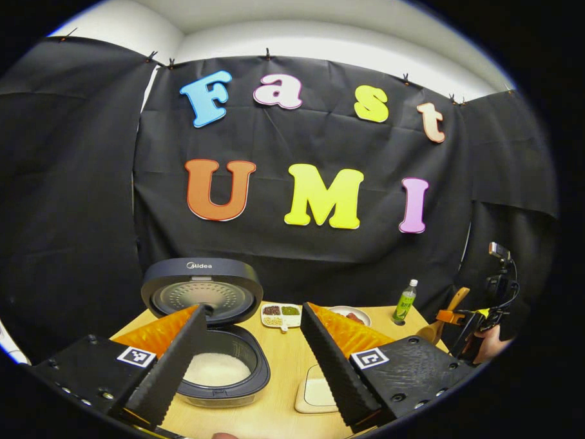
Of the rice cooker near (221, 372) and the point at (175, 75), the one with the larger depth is the point at (175, 75).
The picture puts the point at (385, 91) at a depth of 77.9cm.
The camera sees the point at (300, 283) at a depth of 87.6cm.
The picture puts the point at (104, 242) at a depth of 58.6cm.
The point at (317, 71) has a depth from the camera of 76.1cm.
